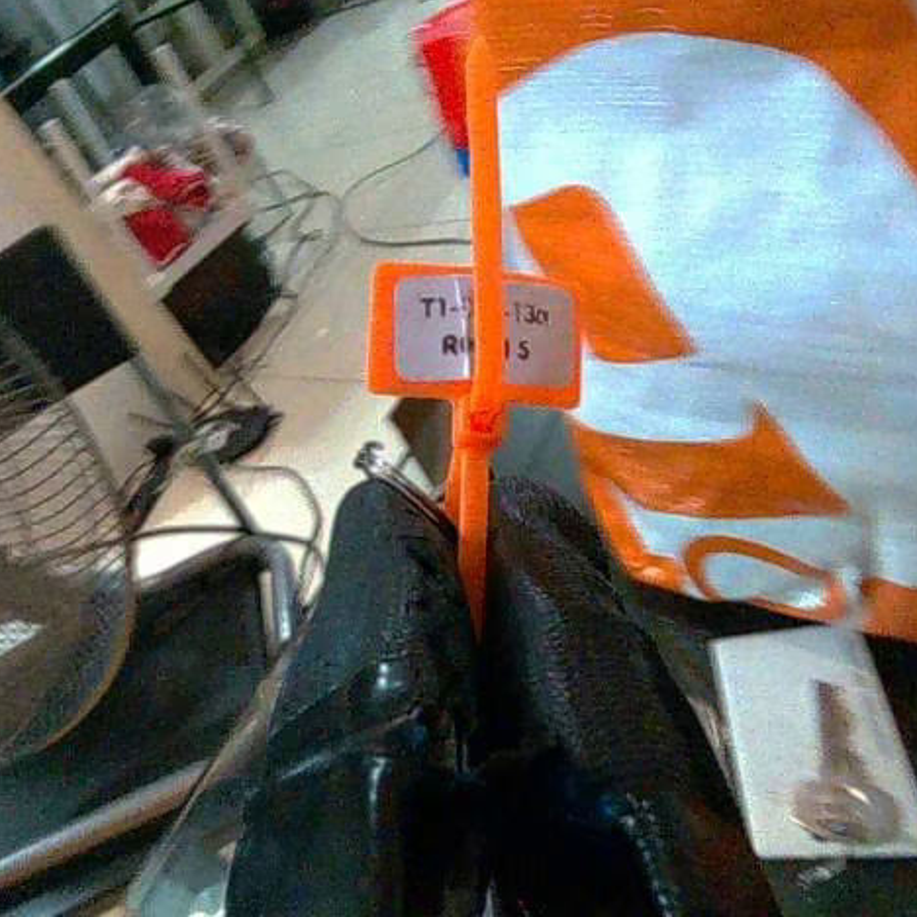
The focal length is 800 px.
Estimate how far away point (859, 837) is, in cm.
24.1
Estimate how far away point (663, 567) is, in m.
0.31
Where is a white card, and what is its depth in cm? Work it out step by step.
Pixel: (769, 673)
Edge pixels: (802, 630), (844, 855)
Apparent span = sqrt((844 - 802)^2 + (855 - 630)^2) = 229 px
True span ≈ 7.4 cm
Depth = focal length * true span / apparent span = 800 * 7.4 / 229 = 25.9 cm
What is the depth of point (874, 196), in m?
0.15
